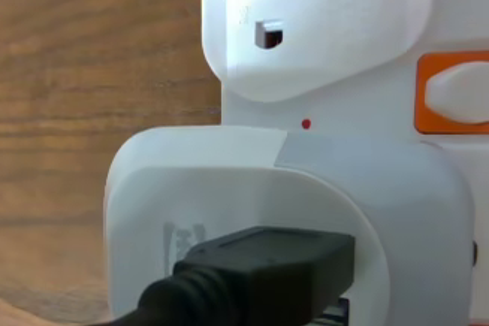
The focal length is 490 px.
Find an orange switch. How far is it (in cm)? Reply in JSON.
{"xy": [476, 91], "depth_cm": 9.1}
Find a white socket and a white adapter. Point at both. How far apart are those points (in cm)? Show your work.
White socket: at (376, 6), depth ≈ 9.4 cm
White adapter: at (283, 202), depth ≈ 7.6 cm
Gap across the image ≈ 4.4 cm
Depth gap = 9.4 − 7.6 = 1.8 cm
Straight-line distance = √(gap across the image² + depth gap²) = √(4.4² + 1.8²) = 4.8 cm
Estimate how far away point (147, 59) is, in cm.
15.5
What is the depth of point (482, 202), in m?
0.094
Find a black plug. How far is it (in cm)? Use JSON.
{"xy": [277, 275], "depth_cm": 5.1}
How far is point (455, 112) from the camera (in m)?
0.093
